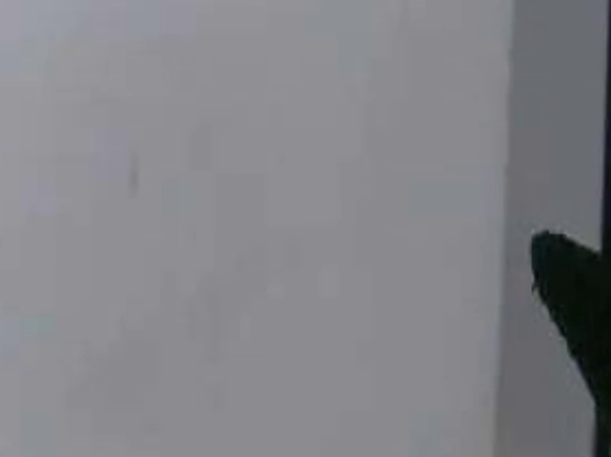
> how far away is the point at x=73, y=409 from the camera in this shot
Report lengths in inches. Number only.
16.6
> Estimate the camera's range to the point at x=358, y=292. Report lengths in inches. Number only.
18.8
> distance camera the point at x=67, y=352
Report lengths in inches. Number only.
16.6
